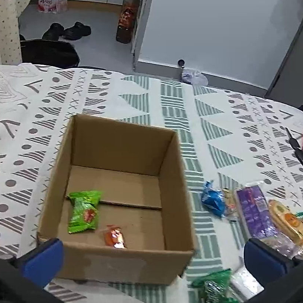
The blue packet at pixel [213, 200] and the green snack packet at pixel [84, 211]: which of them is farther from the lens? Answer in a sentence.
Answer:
Comparing how far the blue packet at pixel [213, 200] and the green snack packet at pixel [84, 211] are from the camera, the farther is the blue packet.
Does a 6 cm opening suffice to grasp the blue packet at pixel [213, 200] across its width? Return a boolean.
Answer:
true
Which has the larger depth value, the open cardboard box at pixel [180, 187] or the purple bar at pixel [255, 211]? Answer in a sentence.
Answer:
Comparing how far the open cardboard box at pixel [180, 187] and the purple bar at pixel [255, 211] are from the camera, the farther is the purple bar.
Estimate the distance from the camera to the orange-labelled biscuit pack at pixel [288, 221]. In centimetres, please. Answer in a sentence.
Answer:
The depth at the orange-labelled biscuit pack at pixel [288, 221] is 43 cm.
